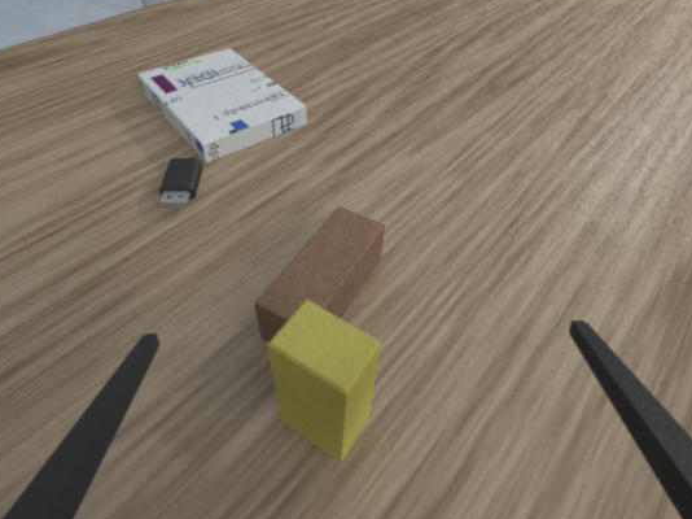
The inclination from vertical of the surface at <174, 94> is 90°.
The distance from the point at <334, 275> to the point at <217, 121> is 6.0 inches.
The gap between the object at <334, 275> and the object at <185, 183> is 3.2 inches.
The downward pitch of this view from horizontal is 50°.
